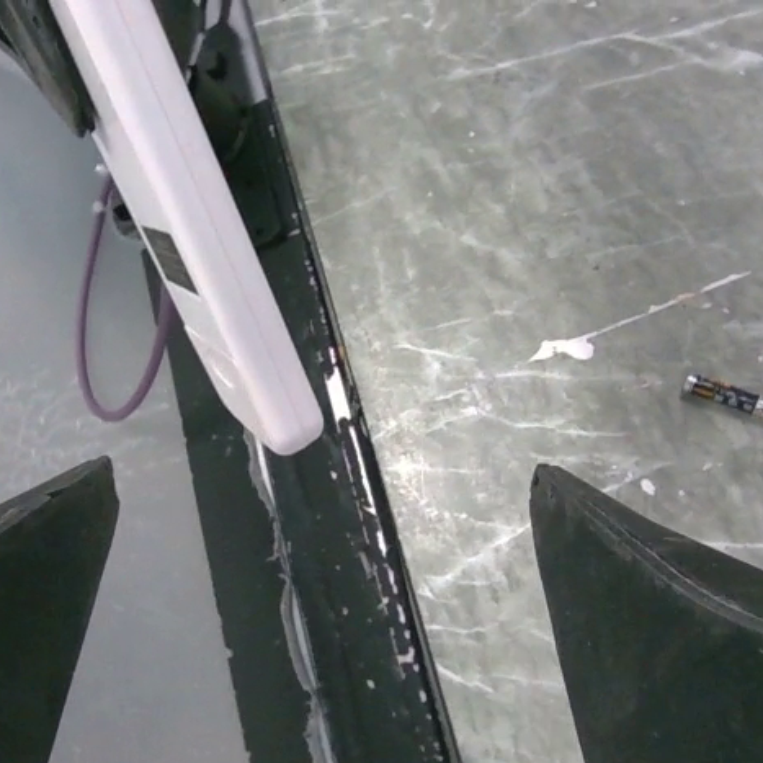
1. Follow the gripper's pointing line: does it get within 0.64 inches of the remote control?
no
2. What's the horizontal offset of the small white fleck from the tool tip in this view? Answer in inches. Answer in a sentence.
The side-to-side move that centers the gripper on the small white fleck is 4.8 inches to the right.
3. The remote control — how far ahead of the fingertips along the approach axis? Answer in inches. Answer in a sentence.
In the pointing direction, the distance still to close between the jaws and the remote control is 2.0 inches.
4. How far is it, along the gripper's heading, from the fingertips to the battery? Answer in inches. Answer in a sentence.
In the gripper's forward direction, the gap from the tips to the battery measures 5.2 inches.
5. what's the side-to-side gap from the fingers to the battery
Answer in inches. Answer in a sentence.
To line the gripper up with the battery, it needs to move 7.4 inches to the right.
